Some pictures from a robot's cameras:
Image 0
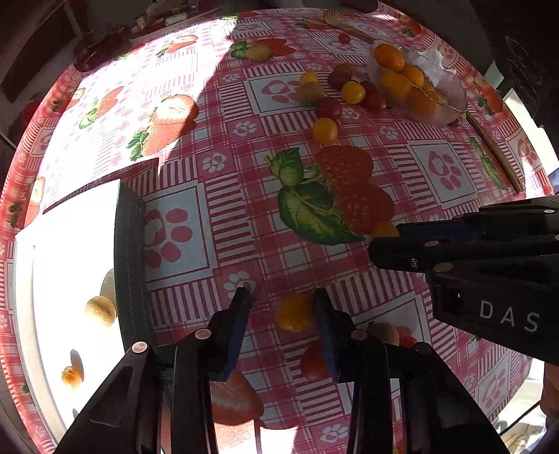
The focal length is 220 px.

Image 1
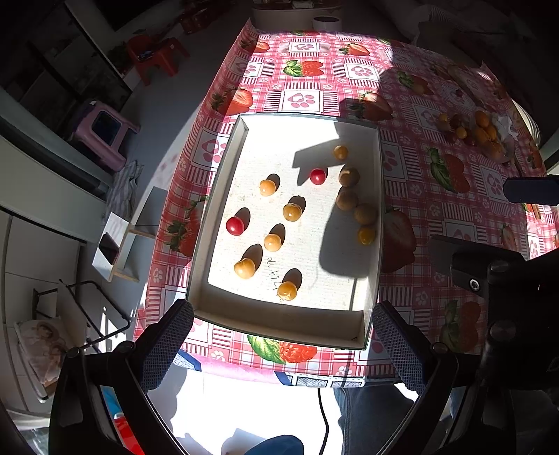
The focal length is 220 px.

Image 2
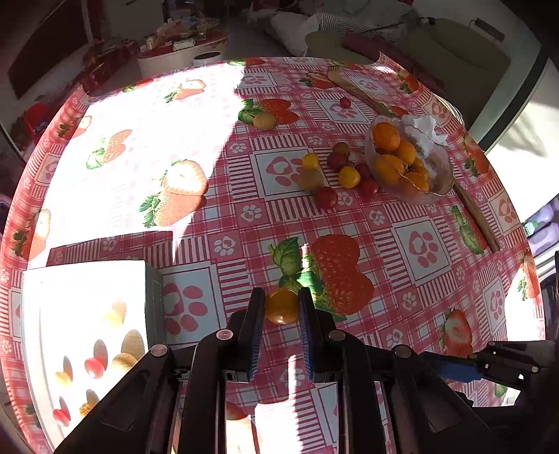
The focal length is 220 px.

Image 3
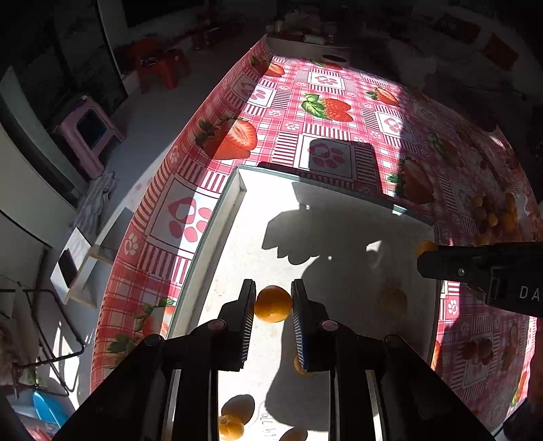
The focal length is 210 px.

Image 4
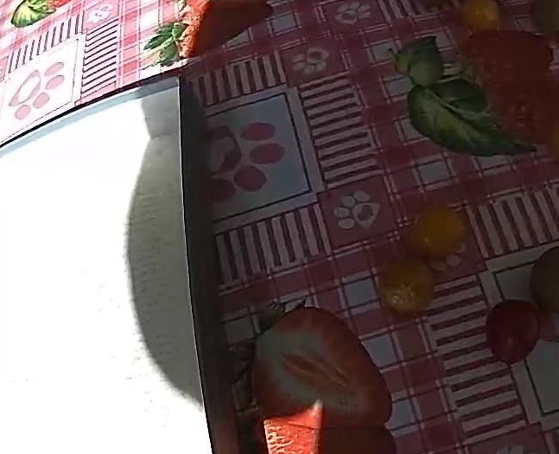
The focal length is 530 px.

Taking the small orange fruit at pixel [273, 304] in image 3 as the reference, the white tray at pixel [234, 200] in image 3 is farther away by 3.5 inches.
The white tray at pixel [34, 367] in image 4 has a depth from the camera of 9.3 inches.
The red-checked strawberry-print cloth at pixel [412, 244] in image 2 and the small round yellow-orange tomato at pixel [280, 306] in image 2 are 6.6 inches apart.
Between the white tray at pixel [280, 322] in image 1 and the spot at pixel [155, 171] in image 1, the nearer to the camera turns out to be the white tray at pixel [280, 322] in image 1.
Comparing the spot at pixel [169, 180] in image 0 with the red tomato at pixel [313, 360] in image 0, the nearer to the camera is the red tomato at pixel [313, 360] in image 0.
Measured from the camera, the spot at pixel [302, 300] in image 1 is 9.3 inches away.
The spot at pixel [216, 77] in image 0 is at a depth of 7.2 inches.
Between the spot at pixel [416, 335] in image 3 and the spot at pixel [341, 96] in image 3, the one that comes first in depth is the spot at pixel [416, 335] in image 3.
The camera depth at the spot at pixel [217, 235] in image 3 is 7.1 inches.
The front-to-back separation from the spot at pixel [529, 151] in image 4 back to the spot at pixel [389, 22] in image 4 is 1.9 inches.
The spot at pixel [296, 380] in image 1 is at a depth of 8.4 inches.
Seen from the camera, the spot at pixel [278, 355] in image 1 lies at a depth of 8.9 inches.
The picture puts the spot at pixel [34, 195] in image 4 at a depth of 11.0 inches.
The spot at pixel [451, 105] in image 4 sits 9.3 inches from the camera.
